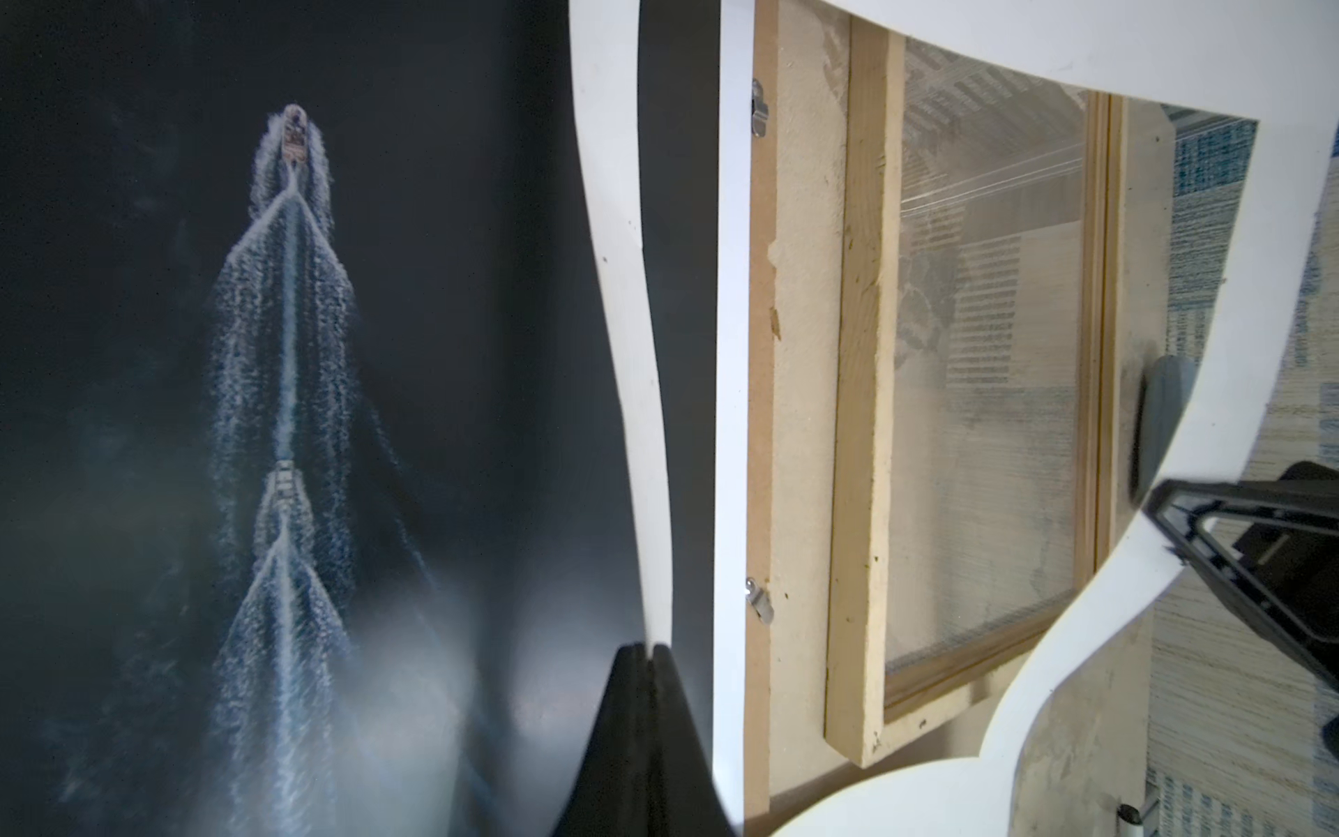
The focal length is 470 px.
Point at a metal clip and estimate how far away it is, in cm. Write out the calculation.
Pixel: (760, 102)
Edges: (760, 84), (760, 137)
Size in pixels = 137 − 84 = 53 px
True size ≈ 2.2 cm
Depth = focal length × true size ÷ size in pixels = 470 × 2.2 ÷ 53 = 19.5 cm
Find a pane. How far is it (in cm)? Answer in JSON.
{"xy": [992, 129], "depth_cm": 31.0}
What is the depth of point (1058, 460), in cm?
37.1
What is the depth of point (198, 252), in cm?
10.9
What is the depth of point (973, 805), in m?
0.264
